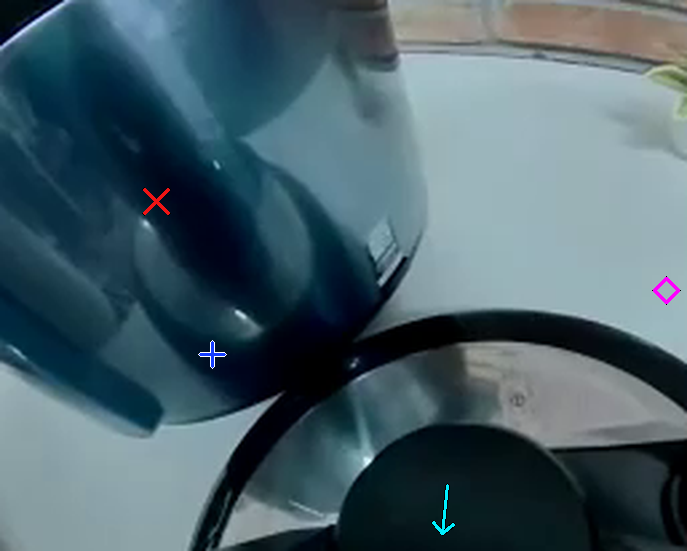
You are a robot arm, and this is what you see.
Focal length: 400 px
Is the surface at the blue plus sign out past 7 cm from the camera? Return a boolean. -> True
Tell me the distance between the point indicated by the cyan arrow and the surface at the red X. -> ~11.3 cm.
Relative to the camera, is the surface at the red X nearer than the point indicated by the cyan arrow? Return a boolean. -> False
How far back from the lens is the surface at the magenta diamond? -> ~16.3 cm.
